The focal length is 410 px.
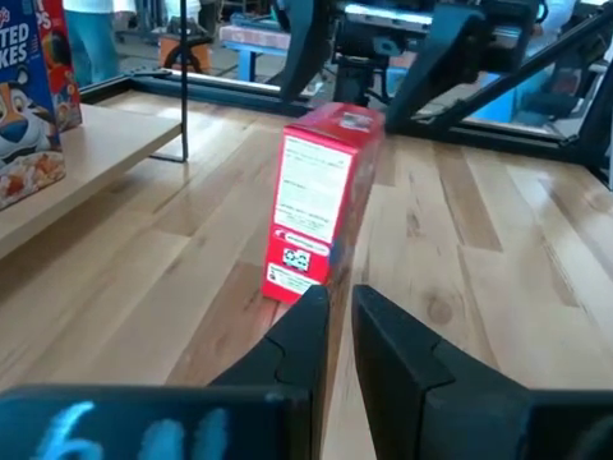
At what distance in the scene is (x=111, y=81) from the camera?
66.2cm

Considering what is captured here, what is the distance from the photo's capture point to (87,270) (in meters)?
0.29

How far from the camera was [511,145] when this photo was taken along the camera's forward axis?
0.62 meters

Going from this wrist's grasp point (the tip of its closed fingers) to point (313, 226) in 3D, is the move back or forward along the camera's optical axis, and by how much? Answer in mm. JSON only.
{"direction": "forward", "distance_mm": 127}

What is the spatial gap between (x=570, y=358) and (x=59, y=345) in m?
0.31

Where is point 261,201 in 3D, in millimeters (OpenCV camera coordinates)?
(-44, -28, 405)

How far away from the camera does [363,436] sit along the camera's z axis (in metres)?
0.20

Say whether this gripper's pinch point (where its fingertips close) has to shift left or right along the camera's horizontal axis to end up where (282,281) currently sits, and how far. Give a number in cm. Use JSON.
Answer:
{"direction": "left", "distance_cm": 2.5}

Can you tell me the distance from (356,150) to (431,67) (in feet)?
0.26

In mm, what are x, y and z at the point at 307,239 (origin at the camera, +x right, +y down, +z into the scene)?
(0, 6, 242)

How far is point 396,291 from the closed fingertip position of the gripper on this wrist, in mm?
207

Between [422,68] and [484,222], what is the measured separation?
22.7cm

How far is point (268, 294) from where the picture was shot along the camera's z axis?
0.28 m

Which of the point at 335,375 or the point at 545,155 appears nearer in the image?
the point at 335,375

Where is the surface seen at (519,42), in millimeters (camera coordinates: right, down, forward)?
(126, -110, 243)

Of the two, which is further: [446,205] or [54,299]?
[446,205]

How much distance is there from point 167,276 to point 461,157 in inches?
17.74

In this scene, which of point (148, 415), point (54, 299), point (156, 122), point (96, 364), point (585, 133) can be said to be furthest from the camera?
point (585, 133)

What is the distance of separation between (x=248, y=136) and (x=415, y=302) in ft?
1.16

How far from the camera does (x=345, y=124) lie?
0.772 feet

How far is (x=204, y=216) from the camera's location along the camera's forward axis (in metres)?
0.37

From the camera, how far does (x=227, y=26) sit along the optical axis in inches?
65.27

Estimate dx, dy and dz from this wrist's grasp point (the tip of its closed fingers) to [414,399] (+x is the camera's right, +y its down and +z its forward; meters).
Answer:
(0.006, 0.006, -0.047)

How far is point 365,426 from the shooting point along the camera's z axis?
210 millimetres

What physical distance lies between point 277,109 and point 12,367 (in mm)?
533

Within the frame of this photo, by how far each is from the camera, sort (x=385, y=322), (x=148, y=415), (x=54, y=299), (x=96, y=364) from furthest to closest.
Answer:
(x=54, y=299), (x=96, y=364), (x=385, y=322), (x=148, y=415)

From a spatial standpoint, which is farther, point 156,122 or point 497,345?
point 156,122
